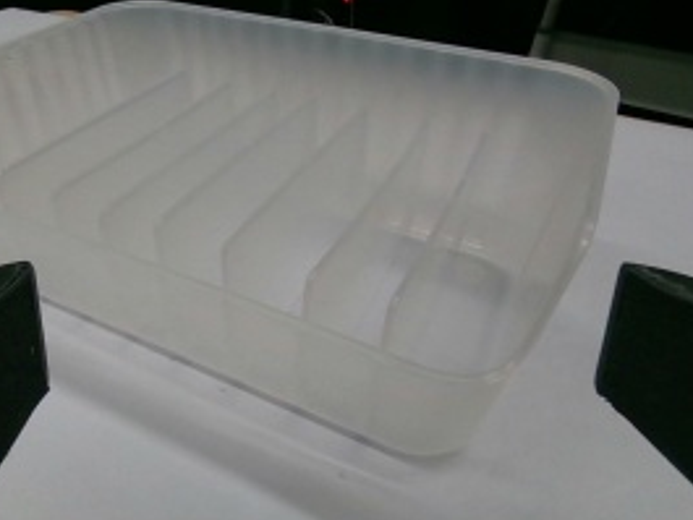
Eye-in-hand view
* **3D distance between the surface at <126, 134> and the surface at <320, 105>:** 9.2 cm
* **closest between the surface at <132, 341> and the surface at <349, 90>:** the surface at <132, 341>
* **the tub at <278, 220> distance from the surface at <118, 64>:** 15.1 cm
